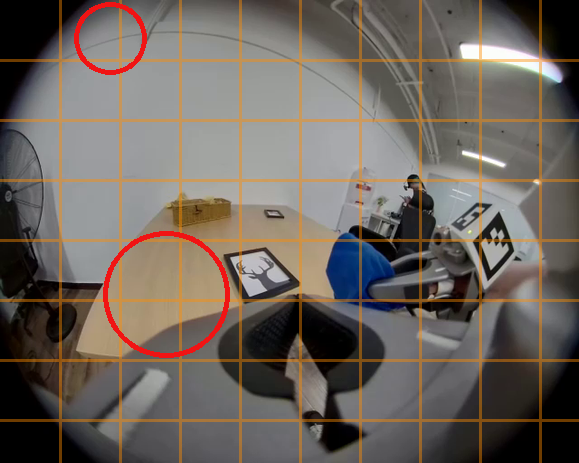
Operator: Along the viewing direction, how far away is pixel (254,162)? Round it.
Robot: Around 1.00 m.
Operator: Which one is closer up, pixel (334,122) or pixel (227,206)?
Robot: Pixel (227,206) is closer to the camera.
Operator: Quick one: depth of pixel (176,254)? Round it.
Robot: That's 0.36 m.
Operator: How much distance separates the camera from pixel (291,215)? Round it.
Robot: 1.00 m or so.
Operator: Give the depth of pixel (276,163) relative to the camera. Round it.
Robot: Close to 1.09 m.
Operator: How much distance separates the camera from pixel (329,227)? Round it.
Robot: That's 1.75 m.
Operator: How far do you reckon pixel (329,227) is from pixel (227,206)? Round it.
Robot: Approximately 1.34 m.
